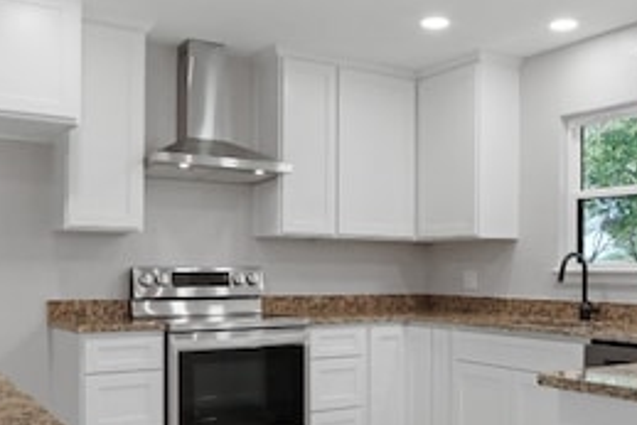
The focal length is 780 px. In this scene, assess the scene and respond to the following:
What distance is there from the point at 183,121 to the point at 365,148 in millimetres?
1052

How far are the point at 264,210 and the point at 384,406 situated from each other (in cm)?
131

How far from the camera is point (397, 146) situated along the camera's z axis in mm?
4722

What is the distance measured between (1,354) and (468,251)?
105 inches

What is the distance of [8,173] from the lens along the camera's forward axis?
4022 millimetres

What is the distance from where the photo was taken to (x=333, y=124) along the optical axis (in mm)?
4528

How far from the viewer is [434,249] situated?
16.8ft

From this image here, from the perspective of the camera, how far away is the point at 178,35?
4.28 m

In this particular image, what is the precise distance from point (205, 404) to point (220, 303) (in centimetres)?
70

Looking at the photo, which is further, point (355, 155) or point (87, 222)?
point (355, 155)

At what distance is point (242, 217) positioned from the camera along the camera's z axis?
15.1 feet

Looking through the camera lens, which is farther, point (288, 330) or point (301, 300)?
point (301, 300)

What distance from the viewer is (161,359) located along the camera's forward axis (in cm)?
374

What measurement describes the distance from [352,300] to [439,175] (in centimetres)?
98

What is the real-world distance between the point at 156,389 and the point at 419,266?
6.94 ft

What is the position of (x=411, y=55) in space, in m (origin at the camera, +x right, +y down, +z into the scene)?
(0.55, -0.89, 4.48)

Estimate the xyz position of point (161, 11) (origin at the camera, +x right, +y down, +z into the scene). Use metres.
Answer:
(-0.73, -0.95, 3.87)

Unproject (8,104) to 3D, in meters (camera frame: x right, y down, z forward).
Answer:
(-1.29, -0.44, 3.45)

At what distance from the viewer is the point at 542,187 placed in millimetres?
4276

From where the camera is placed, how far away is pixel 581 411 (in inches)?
68.0

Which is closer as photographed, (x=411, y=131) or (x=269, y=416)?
(x=269, y=416)
